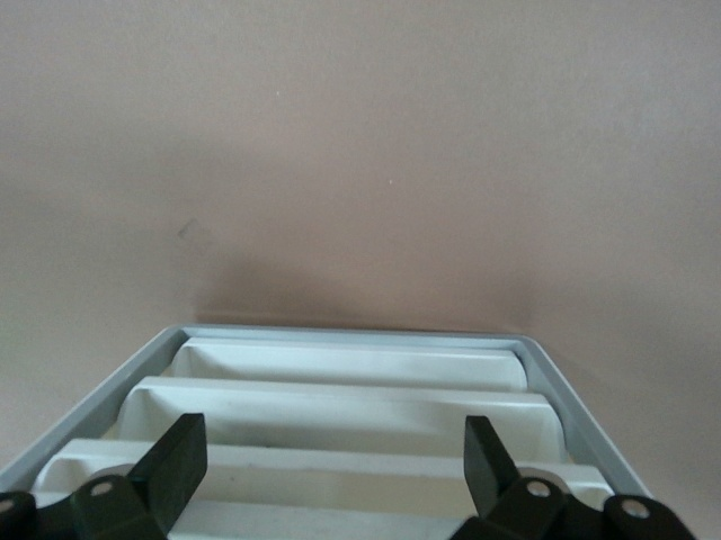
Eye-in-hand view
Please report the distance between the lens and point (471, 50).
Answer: 27.4 cm
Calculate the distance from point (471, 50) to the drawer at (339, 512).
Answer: 26.9 cm
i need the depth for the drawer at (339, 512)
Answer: 17.3 cm
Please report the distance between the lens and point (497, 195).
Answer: 30.0 cm
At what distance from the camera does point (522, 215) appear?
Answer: 30.3 cm
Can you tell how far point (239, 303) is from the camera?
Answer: 34.3 cm
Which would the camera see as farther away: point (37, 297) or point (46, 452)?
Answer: point (37, 297)
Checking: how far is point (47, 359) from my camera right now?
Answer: 37.6 cm
